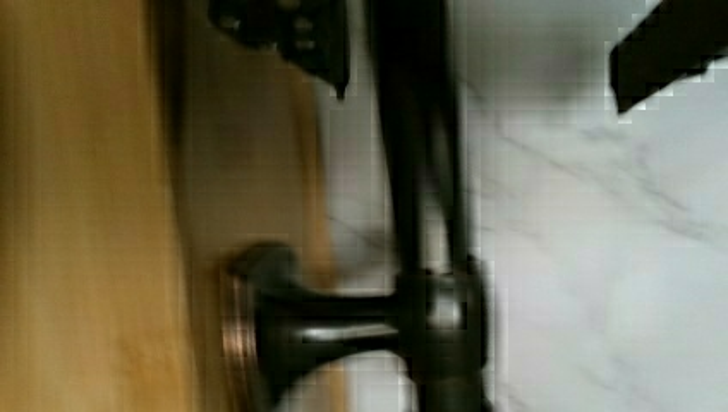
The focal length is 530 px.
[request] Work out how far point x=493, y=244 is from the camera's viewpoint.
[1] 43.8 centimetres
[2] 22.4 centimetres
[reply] [2] 22.4 centimetres
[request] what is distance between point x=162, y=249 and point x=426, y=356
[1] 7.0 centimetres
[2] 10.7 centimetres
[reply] [1] 7.0 centimetres
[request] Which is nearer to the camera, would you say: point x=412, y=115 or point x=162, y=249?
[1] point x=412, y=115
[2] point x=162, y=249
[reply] [2] point x=162, y=249
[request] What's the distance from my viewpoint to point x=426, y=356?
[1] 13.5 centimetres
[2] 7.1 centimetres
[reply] [1] 13.5 centimetres
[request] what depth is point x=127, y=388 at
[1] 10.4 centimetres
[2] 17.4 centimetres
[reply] [1] 10.4 centimetres
